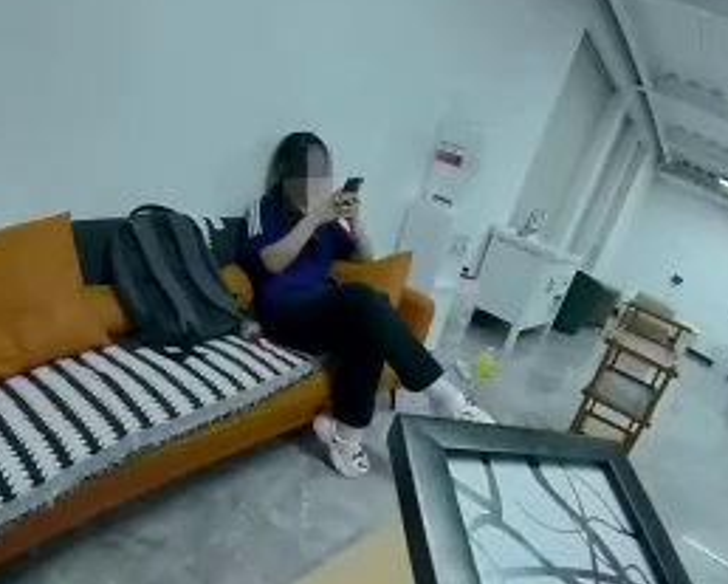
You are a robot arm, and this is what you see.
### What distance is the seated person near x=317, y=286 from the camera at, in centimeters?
147.5 cm

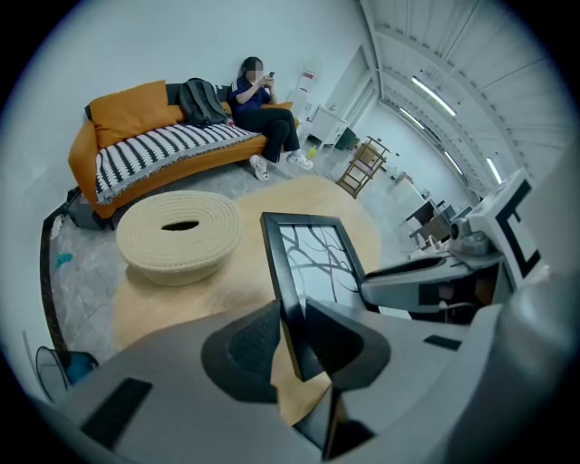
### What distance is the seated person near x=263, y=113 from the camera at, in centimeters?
87.2 cm

